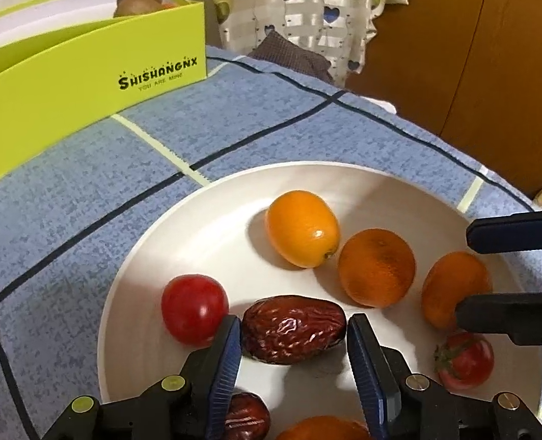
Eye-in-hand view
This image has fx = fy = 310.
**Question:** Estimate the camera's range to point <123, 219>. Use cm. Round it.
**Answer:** 18 centimetres

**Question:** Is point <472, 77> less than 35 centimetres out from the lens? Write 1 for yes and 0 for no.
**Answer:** 0

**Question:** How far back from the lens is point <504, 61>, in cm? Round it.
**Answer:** 58 centimetres

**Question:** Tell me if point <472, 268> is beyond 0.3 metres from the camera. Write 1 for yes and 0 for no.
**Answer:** 0

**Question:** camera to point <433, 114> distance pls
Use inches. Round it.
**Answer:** 33 inches

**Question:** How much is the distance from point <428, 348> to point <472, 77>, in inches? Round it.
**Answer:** 34 inches

